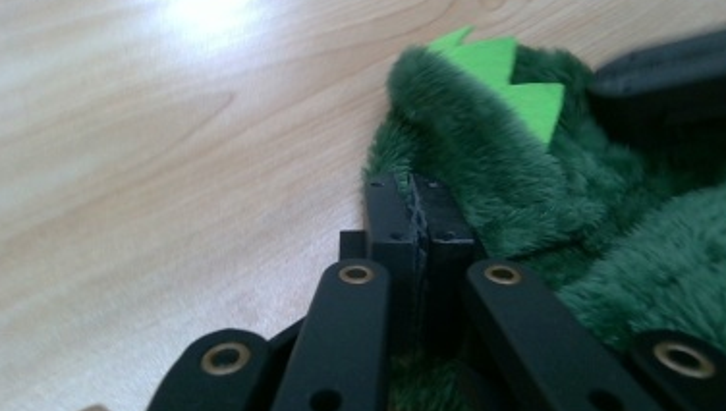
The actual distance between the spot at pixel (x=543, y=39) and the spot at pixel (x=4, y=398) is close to 191 millimetres.
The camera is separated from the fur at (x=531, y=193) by 96 millimetres.
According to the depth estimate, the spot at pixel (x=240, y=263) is 111 millimetres from the camera.
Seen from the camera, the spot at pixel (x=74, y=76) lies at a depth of 132 millimetres.
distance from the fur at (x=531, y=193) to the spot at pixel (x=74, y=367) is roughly 114 millimetres
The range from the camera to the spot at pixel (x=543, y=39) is 154 millimetres.
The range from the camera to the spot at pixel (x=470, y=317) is 73 millimetres.
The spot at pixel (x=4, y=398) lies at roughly 94 millimetres from the camera.
